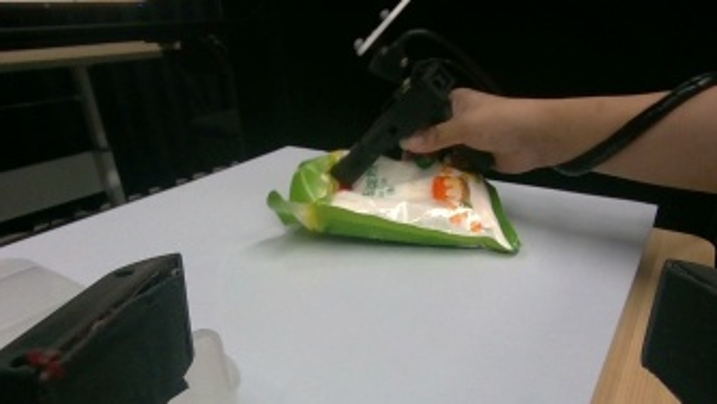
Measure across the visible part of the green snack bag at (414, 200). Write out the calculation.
True size: about 20.6 cm
Edges: (289, 188), (501, 209)
Size in pixels = sqrt((501 - 289)^2 + (209 - 188)^2) = 213 px
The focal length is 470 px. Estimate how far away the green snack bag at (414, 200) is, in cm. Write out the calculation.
Depth = focal length * true size / size in pixels = 470 * 20.6 / 213 = 45.5 cm
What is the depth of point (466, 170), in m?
0.45
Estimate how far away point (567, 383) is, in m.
0.26
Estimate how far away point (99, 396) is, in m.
0.06
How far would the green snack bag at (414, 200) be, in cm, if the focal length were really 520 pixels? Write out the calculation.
Depth = focal length * true size / size in pixels = 520 * 20.6 / 213 = 50.3 cm
